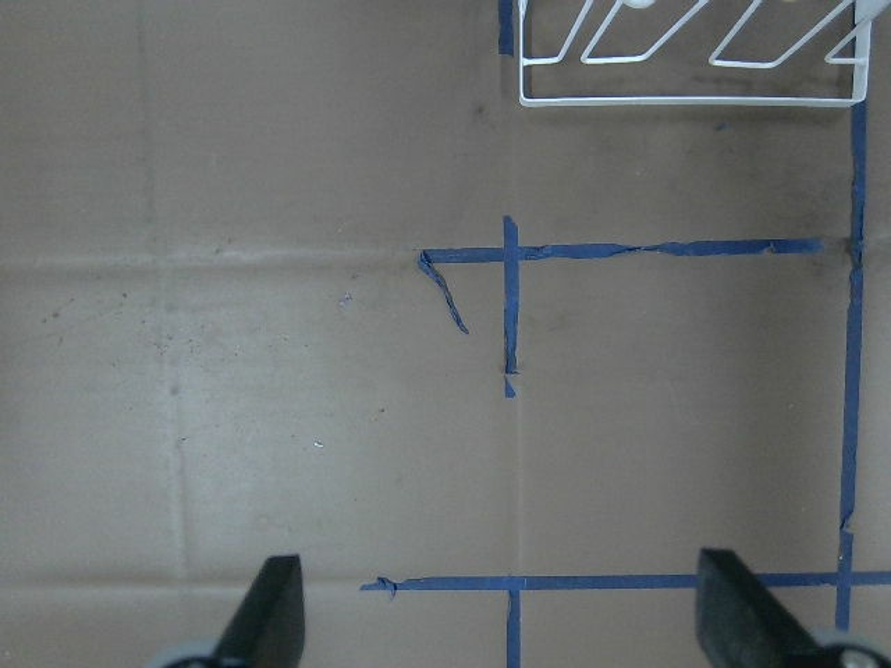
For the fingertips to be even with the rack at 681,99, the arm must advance 0.303 m.
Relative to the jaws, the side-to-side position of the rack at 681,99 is 0.146 m right.
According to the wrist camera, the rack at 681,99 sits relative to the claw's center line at 0.185 m up.
